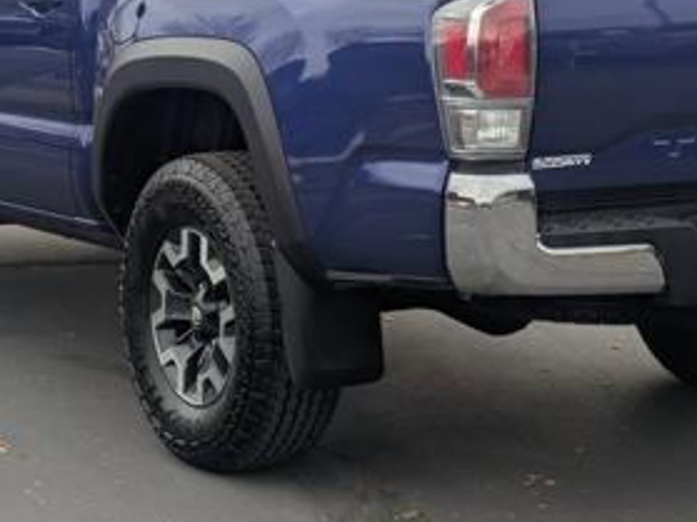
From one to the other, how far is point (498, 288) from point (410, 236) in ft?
0.80

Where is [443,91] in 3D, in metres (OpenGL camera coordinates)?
(0.21, 0.38, -4.30)

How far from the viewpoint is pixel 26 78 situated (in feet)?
19.1

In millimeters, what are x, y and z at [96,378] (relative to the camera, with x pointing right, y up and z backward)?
(-819, -380, -6326)

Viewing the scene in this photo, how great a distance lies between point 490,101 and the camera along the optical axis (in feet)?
13.9

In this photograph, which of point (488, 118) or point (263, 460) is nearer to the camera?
point (488, 118)

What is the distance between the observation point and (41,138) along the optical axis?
5.77 meters

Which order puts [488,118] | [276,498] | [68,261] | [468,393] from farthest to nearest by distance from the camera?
[68,261]
[468,393]
[276,498]
[488,118]

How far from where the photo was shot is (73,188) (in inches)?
223

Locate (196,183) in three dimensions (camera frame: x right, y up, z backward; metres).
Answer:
(-0.40, 0.20, -5.06)

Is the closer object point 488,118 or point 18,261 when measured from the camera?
point 488,118

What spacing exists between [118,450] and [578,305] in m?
1.55

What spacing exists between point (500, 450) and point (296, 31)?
155cm

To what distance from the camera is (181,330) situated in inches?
211

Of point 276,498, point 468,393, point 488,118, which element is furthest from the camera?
point 468,393

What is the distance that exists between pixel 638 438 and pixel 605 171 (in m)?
1.52

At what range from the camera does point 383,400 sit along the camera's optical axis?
6.10 metres

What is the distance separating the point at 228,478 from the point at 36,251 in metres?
3.45

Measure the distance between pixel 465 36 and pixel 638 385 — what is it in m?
2.37

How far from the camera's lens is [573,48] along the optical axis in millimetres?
4300

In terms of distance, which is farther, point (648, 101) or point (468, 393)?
point (468, 393)

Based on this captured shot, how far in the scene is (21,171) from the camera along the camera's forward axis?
5915 mm

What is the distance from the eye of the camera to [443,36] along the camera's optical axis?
14.0 feet
